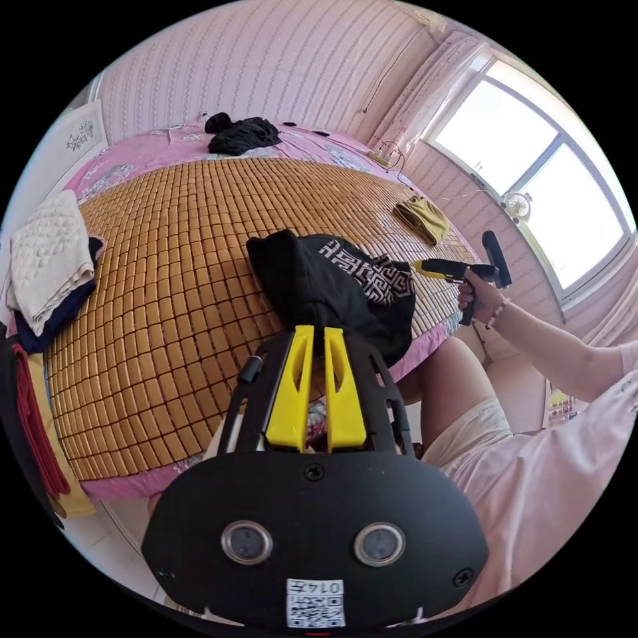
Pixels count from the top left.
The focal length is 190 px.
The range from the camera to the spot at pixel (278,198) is 52 cm.
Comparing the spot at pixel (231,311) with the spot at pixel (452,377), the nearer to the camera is the spot at pixel (231,311).
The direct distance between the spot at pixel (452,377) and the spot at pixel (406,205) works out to 82 cm.
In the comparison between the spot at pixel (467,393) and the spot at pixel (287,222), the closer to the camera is the spot at pixel (467,393).
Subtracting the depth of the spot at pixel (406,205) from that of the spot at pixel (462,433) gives -47 cm.
